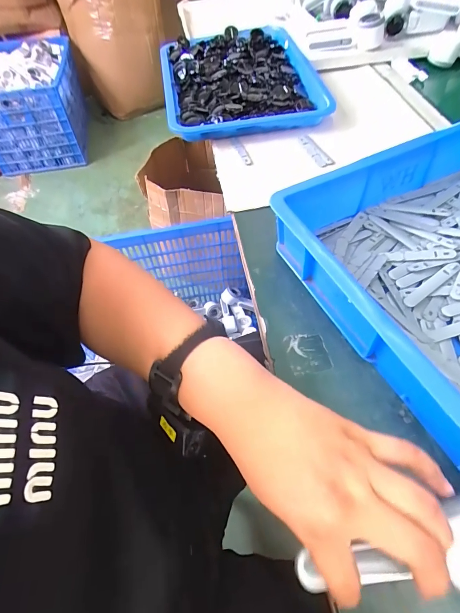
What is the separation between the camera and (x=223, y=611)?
13.76 inches

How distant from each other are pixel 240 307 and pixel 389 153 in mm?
874

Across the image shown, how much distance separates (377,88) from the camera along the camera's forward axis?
0.821 metres

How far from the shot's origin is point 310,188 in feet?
1.413

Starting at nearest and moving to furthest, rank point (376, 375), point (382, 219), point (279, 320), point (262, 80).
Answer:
point (376, 375) → point (279, 320) → point (382, 219) → point (262, 80)

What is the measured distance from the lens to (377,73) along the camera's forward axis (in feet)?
2.649

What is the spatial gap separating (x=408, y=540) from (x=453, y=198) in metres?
0.472

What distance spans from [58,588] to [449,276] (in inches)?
18.98

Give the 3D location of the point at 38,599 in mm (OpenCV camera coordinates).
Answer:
(-107, 164, 191)

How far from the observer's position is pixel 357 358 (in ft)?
1.282

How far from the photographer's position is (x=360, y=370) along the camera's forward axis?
38.1 centimetres

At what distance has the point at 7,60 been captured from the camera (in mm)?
1662

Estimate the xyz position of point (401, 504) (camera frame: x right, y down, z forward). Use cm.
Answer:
(10.6, 12.3, 21.2)

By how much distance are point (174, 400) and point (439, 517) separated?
197mm

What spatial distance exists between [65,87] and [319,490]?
7.326 ft

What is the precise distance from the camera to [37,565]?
195mm

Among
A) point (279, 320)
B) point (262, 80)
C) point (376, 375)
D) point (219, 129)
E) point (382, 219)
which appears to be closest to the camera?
point (376, 375)

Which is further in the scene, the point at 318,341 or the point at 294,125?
the point at 294,125

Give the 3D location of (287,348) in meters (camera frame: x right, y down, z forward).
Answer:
(0.068, 0.050, 0.404)

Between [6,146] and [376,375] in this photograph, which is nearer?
[376,375]

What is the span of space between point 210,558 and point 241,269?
93.4 cm

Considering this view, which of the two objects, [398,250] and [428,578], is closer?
[428,578]

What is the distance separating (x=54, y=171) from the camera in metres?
1.861
